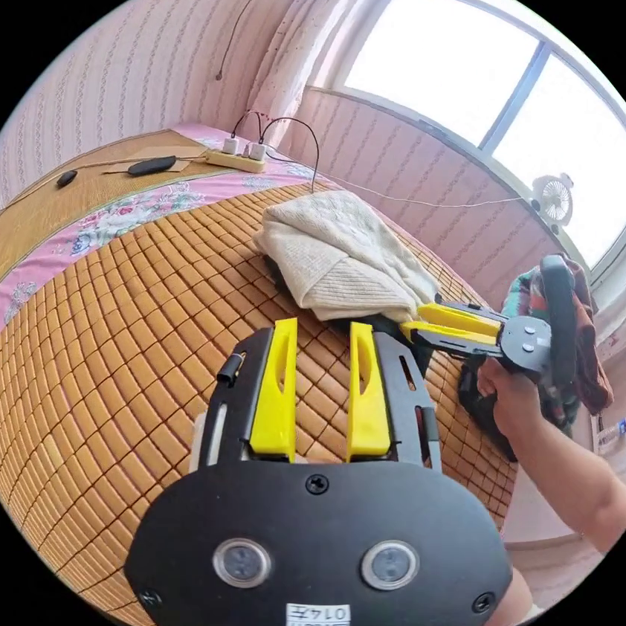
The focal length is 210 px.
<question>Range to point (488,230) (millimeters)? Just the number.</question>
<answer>724</answer>
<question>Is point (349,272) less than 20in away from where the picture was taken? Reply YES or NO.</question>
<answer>YES</answer>
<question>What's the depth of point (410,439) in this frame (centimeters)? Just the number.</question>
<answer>5.8</answer>
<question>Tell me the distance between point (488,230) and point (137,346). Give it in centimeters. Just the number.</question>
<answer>122.1</answer>
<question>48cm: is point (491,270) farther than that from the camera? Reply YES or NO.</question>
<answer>YES</answer>
